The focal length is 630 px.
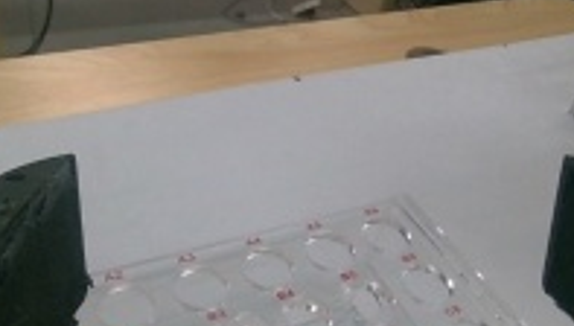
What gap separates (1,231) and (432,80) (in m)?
0.422

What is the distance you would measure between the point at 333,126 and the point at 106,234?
16.3 centimetres

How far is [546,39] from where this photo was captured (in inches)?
21.77

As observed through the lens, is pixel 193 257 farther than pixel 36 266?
Yes

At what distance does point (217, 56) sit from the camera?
481mm

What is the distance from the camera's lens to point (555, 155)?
41.6cm

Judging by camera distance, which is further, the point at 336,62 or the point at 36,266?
the point at 336,62

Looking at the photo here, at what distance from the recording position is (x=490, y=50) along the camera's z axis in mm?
520

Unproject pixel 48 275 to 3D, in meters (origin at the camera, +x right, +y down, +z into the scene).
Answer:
(-0.031, 0.014, 0.079)

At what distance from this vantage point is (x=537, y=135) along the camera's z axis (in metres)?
0.431

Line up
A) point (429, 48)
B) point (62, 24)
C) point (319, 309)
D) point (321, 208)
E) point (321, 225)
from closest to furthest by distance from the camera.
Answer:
point (319, 309), point (321, 225), point (321, 208), point (429, 48), point (62, 24)

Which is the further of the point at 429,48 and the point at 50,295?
the point at 429,48

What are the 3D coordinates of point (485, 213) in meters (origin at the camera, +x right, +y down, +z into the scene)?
(0.110, 0.029, 0.359)

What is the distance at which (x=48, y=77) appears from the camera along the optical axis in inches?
16.63

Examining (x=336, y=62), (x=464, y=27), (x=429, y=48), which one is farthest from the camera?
(x=464, y=27)

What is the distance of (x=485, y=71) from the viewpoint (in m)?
0.489

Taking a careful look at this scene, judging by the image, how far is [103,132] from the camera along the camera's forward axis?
0.355 meters

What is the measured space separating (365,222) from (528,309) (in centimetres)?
12.7

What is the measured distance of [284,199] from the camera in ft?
1.108

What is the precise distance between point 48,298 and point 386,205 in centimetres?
17.5

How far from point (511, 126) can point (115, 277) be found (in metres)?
0.321

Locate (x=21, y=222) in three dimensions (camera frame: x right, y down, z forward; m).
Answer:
(-0.033, 0.007, 0.076)

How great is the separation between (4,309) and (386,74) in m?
0.413
